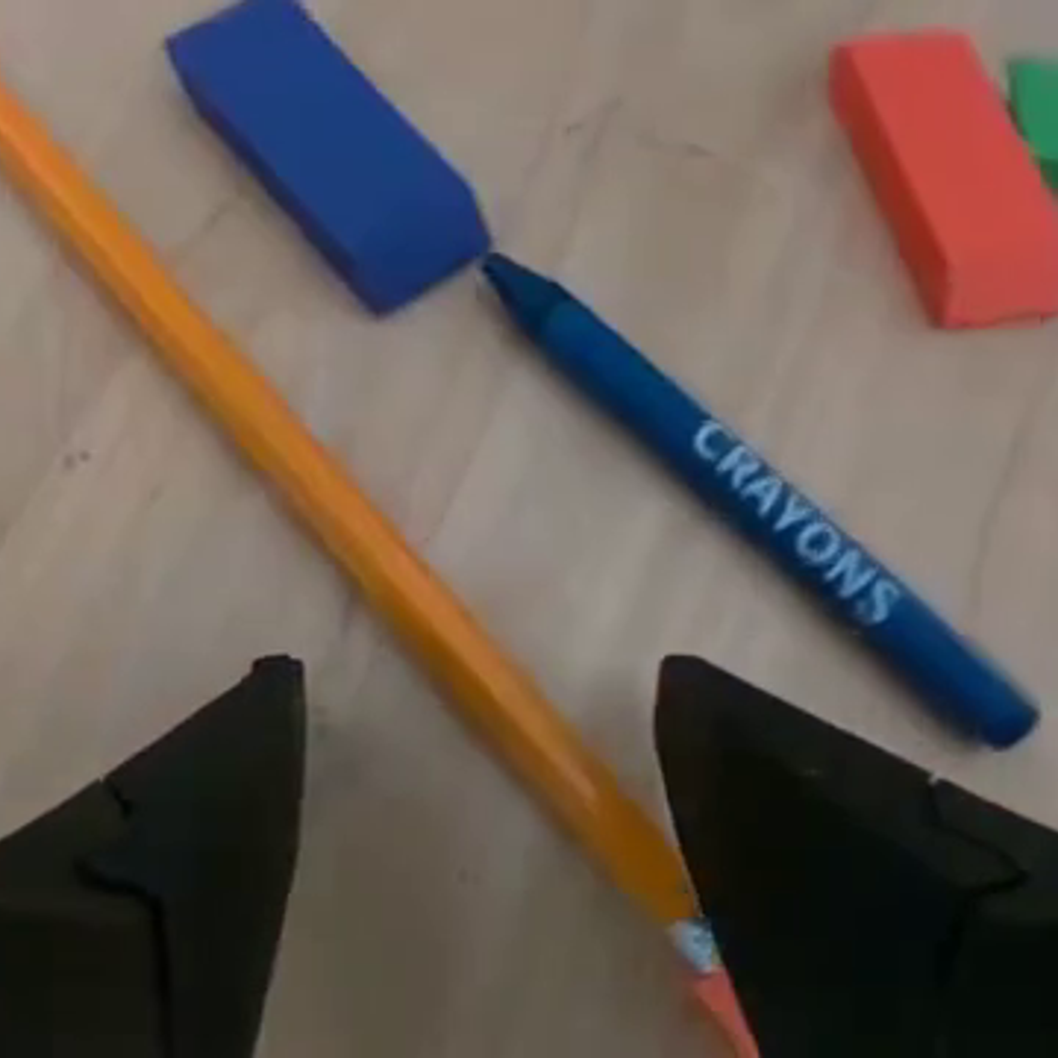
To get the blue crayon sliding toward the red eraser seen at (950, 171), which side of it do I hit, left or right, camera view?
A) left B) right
A) left
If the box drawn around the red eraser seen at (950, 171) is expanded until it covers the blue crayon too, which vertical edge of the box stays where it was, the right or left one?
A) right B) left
A) right
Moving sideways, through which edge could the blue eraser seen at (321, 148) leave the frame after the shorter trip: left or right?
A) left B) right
A) left
